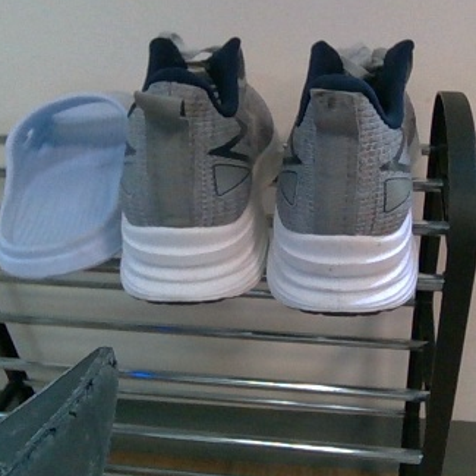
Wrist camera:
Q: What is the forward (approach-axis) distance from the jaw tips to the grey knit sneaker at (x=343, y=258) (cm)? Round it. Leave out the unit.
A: 18
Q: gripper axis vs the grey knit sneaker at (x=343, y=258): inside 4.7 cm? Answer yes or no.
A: no
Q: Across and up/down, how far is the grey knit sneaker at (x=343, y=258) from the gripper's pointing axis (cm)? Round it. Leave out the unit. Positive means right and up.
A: [1, -9]
